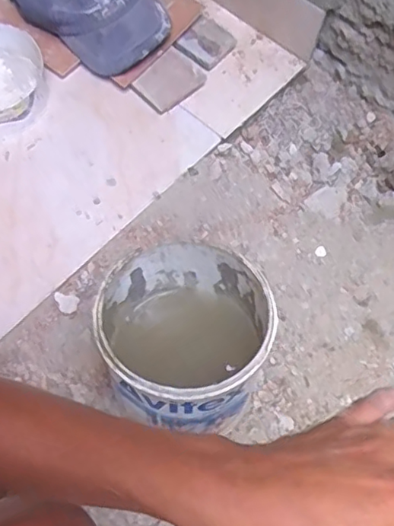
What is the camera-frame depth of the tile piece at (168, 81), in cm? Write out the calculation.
Edge pixels: (191, 60), (148, 104)
Real span parallel to the image plane ≈ 9.4 cm
Apparent span = √((191 - 148)² + (104 - 60)²) = 62 px
Focal length ≈ 570 px
Distance from the camera = focal length × real span / apparent span = 570 × 9.4 / 62 = 86.4 cm
